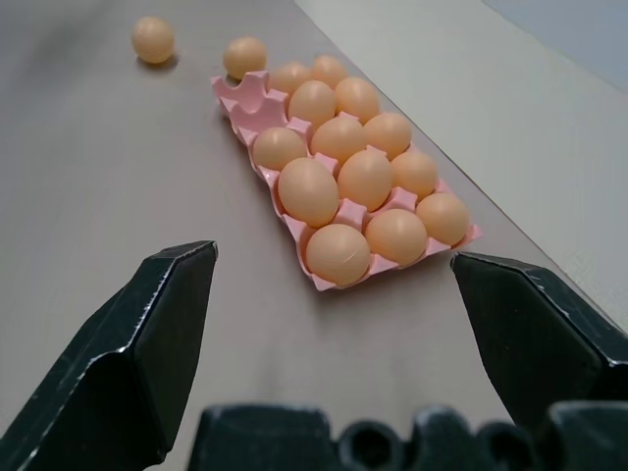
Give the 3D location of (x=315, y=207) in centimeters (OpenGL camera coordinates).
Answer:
(0.4, 1.7, -24.6)

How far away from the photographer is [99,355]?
0.182 feet

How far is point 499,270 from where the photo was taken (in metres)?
0.080

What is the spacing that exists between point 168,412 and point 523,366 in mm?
65

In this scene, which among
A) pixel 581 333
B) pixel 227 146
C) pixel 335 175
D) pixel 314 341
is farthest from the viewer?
pixel 227 146

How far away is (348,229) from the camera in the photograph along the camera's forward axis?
236 millimetres

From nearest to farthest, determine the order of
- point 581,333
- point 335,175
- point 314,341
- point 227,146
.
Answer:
point 581,333, point 314,341, point 335,175, point 227,146

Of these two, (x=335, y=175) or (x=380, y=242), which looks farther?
(x=335, y=175)

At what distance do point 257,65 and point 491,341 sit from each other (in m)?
0.362

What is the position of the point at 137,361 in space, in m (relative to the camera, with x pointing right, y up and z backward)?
(-0.026, -0.019, -0.057)

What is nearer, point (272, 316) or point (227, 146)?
point (272, 316)

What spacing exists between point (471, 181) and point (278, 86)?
194mm

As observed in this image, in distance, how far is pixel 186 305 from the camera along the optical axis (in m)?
0.077

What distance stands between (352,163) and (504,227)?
0.484 ft

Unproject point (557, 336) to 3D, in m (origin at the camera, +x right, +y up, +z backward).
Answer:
(0.041, -0.017, -0.064)

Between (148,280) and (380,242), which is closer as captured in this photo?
(148,280)

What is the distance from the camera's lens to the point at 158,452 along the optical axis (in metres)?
0.067

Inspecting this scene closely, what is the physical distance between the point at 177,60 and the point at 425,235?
0.318 meters

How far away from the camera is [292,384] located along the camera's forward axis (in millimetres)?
207

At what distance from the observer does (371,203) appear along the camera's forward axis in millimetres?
271

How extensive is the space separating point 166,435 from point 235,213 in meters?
0.225

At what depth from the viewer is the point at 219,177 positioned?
0.304 metres

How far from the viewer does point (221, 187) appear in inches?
11.68
